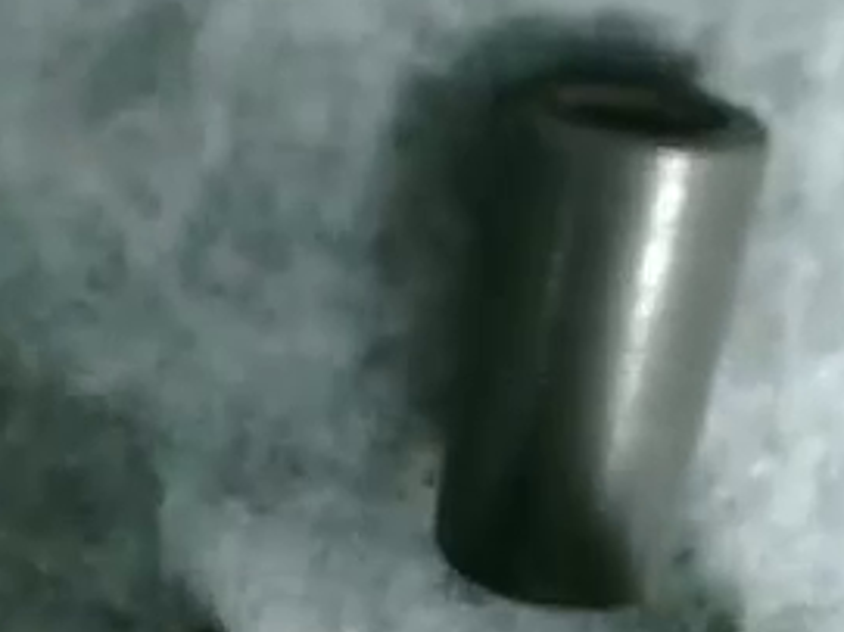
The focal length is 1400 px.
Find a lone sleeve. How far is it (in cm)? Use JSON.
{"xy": [596, 340], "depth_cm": 10.0}
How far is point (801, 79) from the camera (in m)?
0.102
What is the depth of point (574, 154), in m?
0.095
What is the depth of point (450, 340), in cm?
11.3
